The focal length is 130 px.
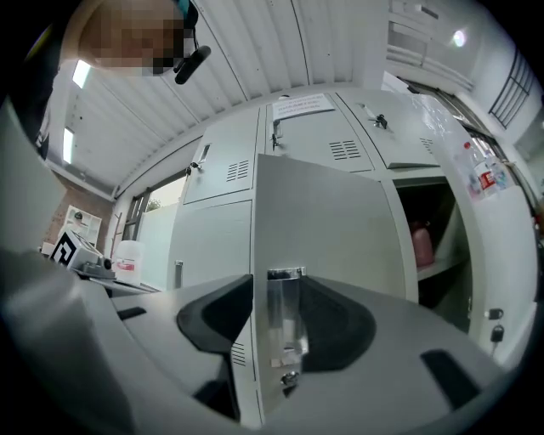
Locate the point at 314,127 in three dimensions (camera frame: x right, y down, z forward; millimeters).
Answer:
(116, -255, 329)

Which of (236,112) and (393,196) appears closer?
(393,196)

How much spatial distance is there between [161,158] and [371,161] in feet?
8.606

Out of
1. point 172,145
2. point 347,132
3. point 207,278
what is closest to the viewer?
point 207,278

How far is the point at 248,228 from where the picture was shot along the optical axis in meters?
0.275

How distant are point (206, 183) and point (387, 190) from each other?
480mm

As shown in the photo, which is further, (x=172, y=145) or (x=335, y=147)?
(x=172, y=145)

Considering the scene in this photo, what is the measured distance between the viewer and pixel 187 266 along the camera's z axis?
0.940ft

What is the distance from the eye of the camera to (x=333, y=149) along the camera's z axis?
0.285 m

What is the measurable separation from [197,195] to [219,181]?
0.089 metres

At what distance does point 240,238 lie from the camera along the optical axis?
0.896 feet

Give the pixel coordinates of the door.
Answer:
(331,222)

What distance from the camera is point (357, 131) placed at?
28.4 cm

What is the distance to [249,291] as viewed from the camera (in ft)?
0.279

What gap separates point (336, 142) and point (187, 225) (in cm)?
47.4

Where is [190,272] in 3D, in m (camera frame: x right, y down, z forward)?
(-0.215, 0.149, 0.278)

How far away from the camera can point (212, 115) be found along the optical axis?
4.451ft

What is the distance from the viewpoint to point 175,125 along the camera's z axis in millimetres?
1341
